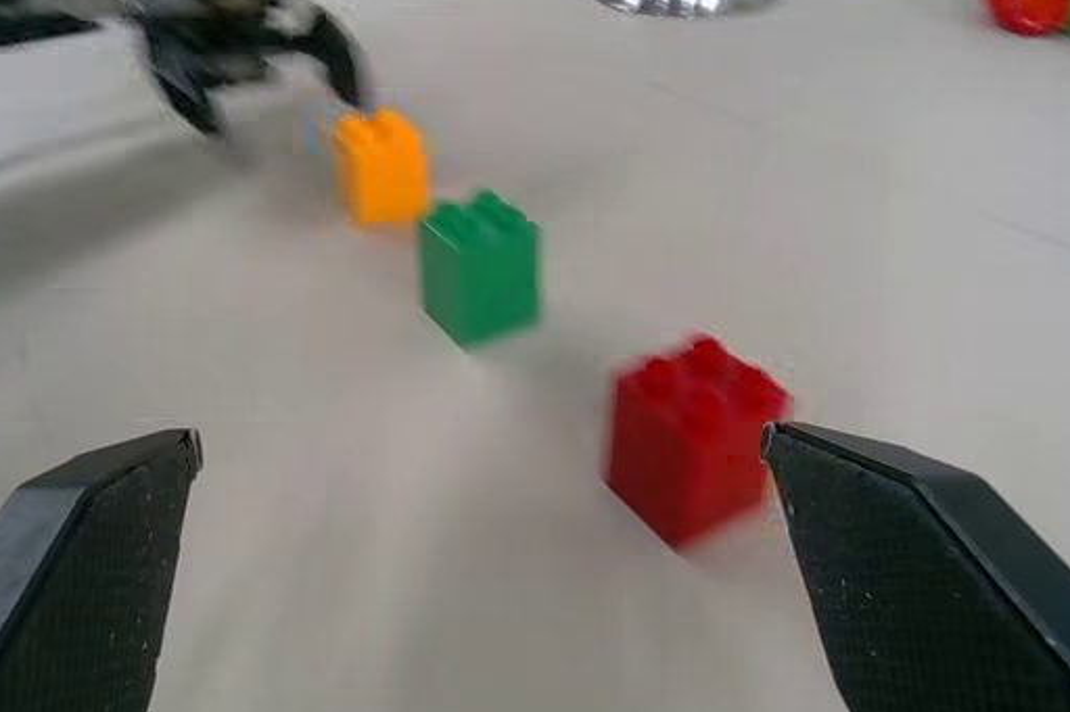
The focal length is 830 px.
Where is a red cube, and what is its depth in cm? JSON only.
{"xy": [696, 435], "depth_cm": 20.0}
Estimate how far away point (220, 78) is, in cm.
41.6
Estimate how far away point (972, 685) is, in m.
0.065
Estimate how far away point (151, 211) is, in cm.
41.8
